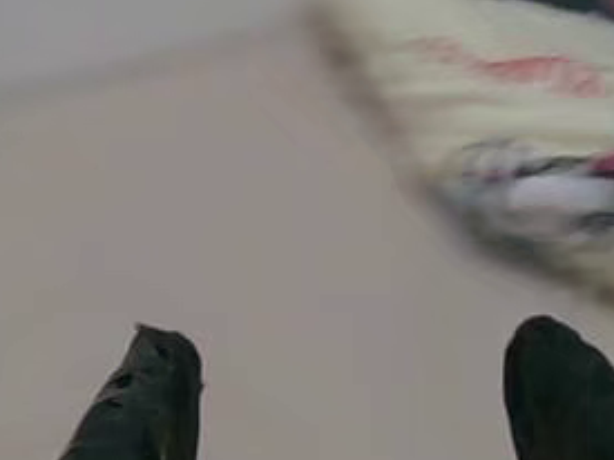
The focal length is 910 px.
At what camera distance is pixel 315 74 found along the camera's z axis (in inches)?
34.27

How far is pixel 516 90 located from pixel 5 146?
44.3 centimetres

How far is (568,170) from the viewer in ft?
1.952

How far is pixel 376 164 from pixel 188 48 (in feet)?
0.888

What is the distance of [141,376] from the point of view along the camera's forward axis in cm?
9.0

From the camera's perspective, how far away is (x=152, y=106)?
845 millimetres

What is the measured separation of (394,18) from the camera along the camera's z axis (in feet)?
2.606

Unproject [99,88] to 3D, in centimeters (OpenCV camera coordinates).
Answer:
(-20.1, -13.6, 87.5)

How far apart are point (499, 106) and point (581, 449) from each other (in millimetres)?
633

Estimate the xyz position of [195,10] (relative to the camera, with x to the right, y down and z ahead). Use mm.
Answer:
(-110, -216, 900)

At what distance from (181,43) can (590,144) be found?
0.440m

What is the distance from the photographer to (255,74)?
0.877 m

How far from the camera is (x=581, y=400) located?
3.51 inches

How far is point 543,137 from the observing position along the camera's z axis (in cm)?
65.1

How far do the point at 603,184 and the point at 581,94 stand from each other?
0.154 m

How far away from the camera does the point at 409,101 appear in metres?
0.748

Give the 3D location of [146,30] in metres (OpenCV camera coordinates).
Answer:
(-0.158, -0.195, 0.895)
